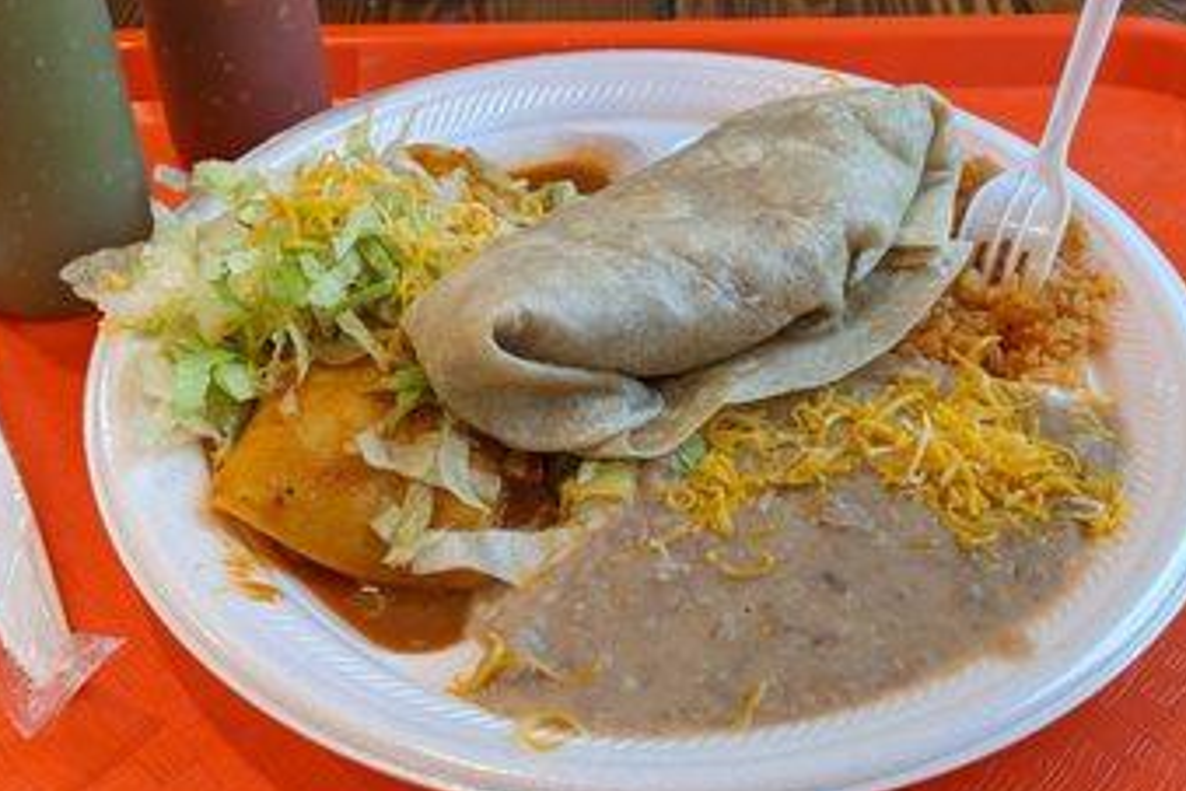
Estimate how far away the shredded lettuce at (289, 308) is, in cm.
34.7
